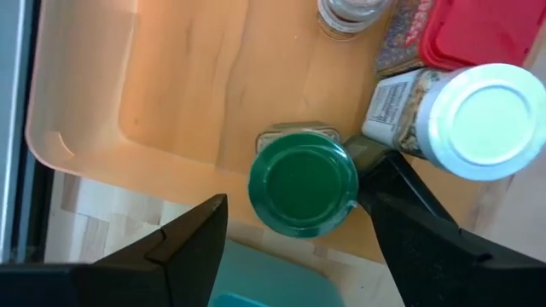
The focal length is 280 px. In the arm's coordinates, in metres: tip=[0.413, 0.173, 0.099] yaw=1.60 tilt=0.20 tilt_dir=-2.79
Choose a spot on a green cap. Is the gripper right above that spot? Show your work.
Green cap: pixel (304, 179)
Going straight down, the gripper lands at: (301, 204)
Gap right in the picture ~ 0.000 m
Gap up in the picture ~ 0.010 m
Picture right, in the arm's axes = (cos(yaw), sin(yaw)) = (cos(1.60), sin(1.60)) = (-0.029, 1.000)
Picture up, in the arm's axes = (-sin(yaw), cos(yaw)) = (-1.000, -0.029)
Move = gap right * picture right + gap up * picture up = 0.000 * (-0.029, 1.000) + 0.010 * (-1.000, -0.029) = (-0.010, 0.000) m
New position = tip + move = (0.413, 0.173) + (-0.010, 0.000) = (0.403, 0.173) m
Length of the move = sqrt((-0.010)**2 + 0.000**2) = 0.010 m
Lined up (within 0.02 m)? 0.010 < 0.02, so yes
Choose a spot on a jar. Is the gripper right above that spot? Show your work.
Jar: pixel (345, 16)
Going straight down, the gripper lands at: (301, 204)
Gap right in the picture ~ 0.027 m
Gap up in the picture ~ 0.091 m
Picture right, in the arm's axes = (cos(yaw), sin(yaw)) = (cos(1.60), sin(1.60)) = (-0.029, 1.000)
Picture up, in the arm's axes = (-sin(yaw), cos(yaw)) = (-1.000, -0.029)
Move = gap right * picture right + gap up * picture up = 0.027 * (-0.029, 1.000) + 0.091 * (-1.000, -0.029) = (-0.092, 0.024) m
New position = tip + move = (0.413, 0.173) + (-0.092, 0.024) = (0.321, 0.197) m
Length of the move = sqrt((-0.092)**2 + 0.024**2) = 0.095 m
Lined up (within 0.02 m)? 0.095 >= 0.02, so no
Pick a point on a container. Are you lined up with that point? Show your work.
Container: pixel (459, 118)
Going straight down, the gripper lands at: (301, 204)
Gap right in the picture ~ 0.058 m
Gap up in the picture ~ 0.033 m
Picture right, in the arm's axes = (cos(yaw), sin(yaw)) = (cos(1.60), sin(1.60)) = (-0.029, 1.000)
Picture up, in the arm's axes = (-sin(yaw), cos(yaw)) = (-1.000, -0.029)
Move = gap right * picture right + gap up * picture up = 0.058 * (-0.029, 1.000) + 0.033 * (-1.000, -0.029) = (-0.035, 0.057) m
New position = tip + move = (0.413, 0.173) + (-0.035, 0.057) = (0.378, 0.230) m
Length of the move = sqrt((-0.035)**2 + 0.057**2) = 0.067 m
Lined up (within 0.02 m)? 0.067 >= 0.02, so no
